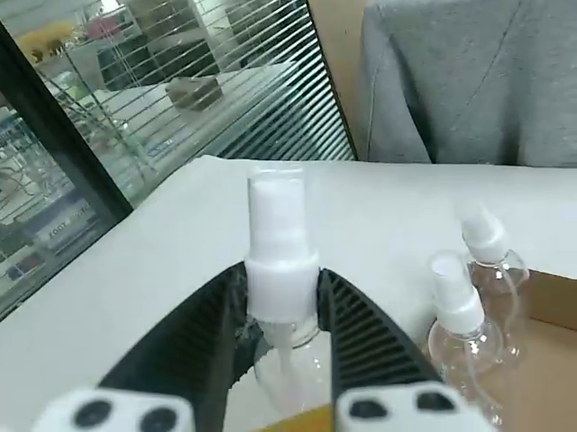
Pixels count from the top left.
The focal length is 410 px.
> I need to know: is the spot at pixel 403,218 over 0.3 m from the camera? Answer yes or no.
yes
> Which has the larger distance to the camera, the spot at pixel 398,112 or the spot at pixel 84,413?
the spot at pixel 398,112
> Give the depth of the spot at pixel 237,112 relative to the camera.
0.91 m
